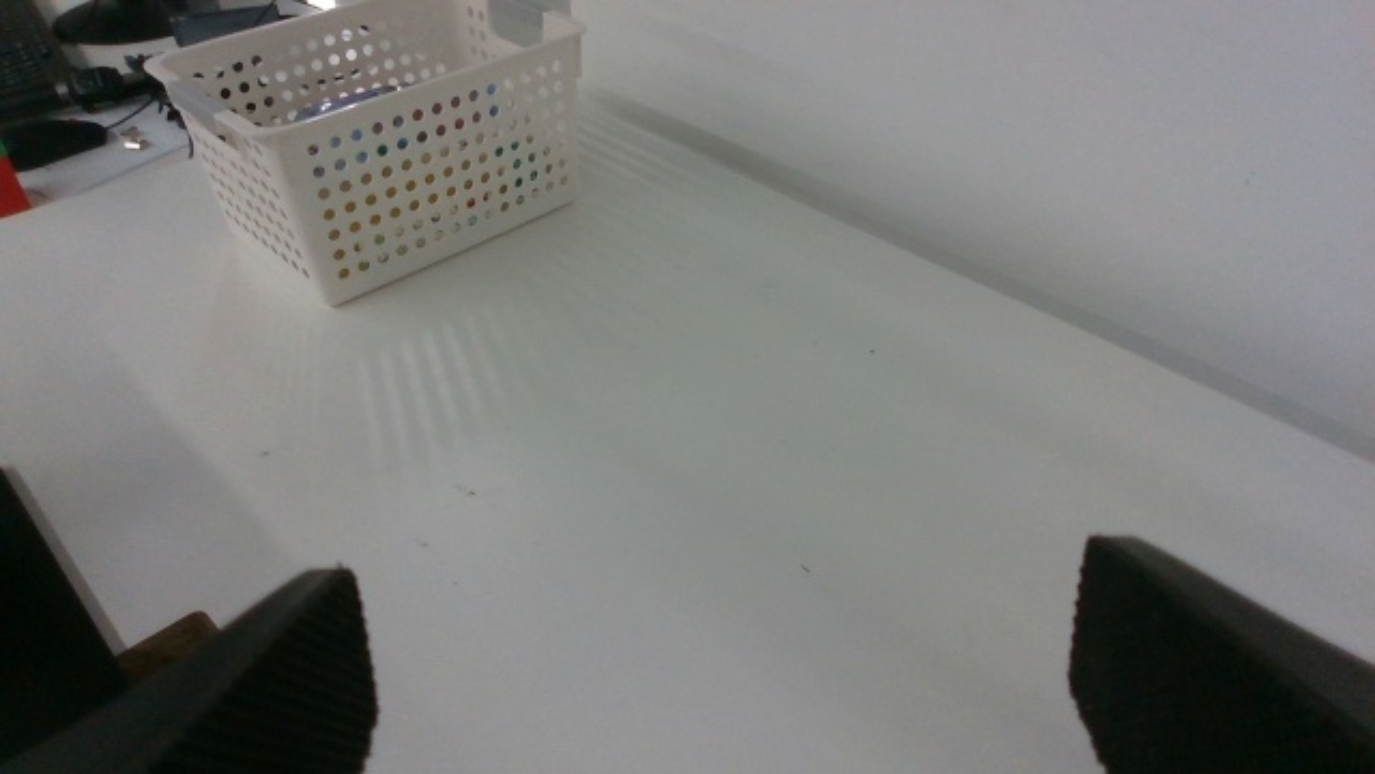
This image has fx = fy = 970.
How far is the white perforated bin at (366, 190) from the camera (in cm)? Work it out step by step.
Physical size ≈ 27.7 cm
Opposite edges: (215, 188), (575, 90)
Apparent size = √((575 − 215)² + (188 − 90)²) = 373 px
Depth = focal length × physical size / apparent size = 970 × 27.7 / 373 = 72.0 cm
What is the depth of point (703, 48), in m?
0.901
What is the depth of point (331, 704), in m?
0.113
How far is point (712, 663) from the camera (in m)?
0.467
